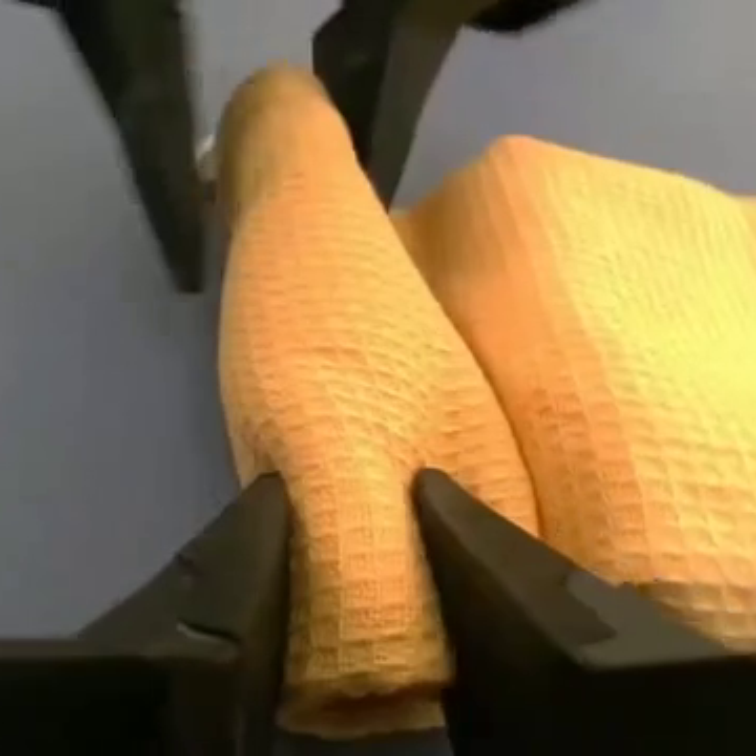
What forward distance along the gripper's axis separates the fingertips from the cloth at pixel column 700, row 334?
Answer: 49 millimetres
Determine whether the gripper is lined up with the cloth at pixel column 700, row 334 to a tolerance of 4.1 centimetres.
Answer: no
